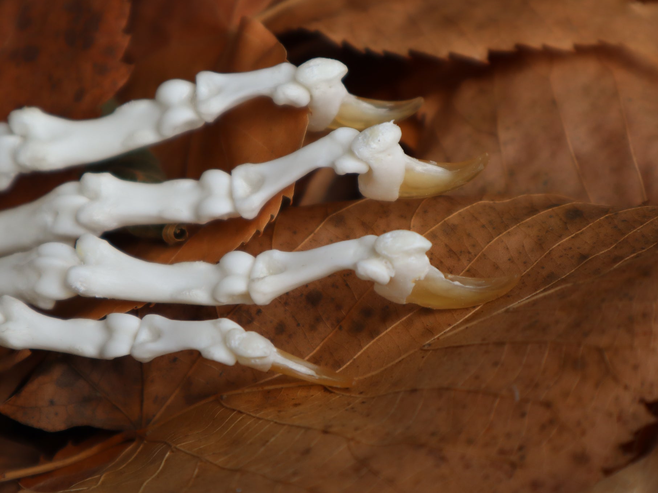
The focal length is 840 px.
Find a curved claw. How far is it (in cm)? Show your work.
Position in the image: (459, 291)
Endpoints: (406, 298), (516, 283)
Size in the image = √((516 - 406)² + (298 - 283)²) = 111 px
Physical size ≈ 1.4 cm
Distance = focal length × physical size / size in the image = 840 × 1.4 / 111 = 10.6 cm
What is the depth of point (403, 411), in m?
0.099
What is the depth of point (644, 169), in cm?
13.1
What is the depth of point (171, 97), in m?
0.111
